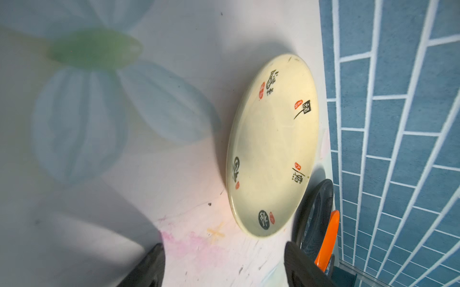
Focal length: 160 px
Relative to the hand, does the lettered plate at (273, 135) fall on the left or right?
right
if the hand moves 0.2 m straight ahead, does it still fall short of the lettered plate
no
